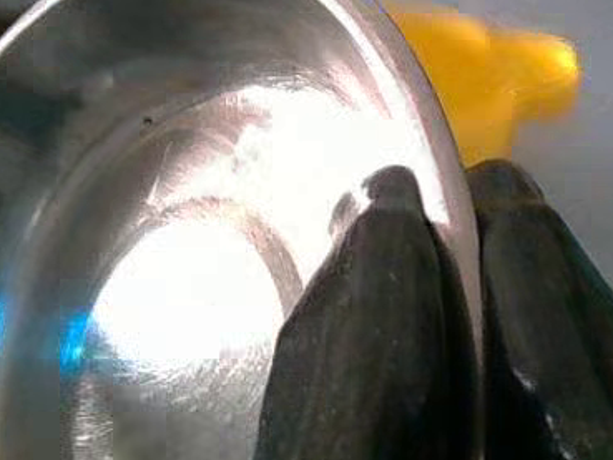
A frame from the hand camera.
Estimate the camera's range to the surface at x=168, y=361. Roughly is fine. I'd say 15 centimeters.
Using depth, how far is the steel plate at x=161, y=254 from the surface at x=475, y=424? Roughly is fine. approx 10 centimeters
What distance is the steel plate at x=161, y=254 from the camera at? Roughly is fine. Around 16 centimeters.
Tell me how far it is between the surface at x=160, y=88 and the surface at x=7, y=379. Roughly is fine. approx 8 centimeters
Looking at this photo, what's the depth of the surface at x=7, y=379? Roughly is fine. The camera is 17 centimeters from the surface at x=7, y=379.
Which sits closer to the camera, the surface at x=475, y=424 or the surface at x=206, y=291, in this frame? The surface at x=475, y=424 is in front.
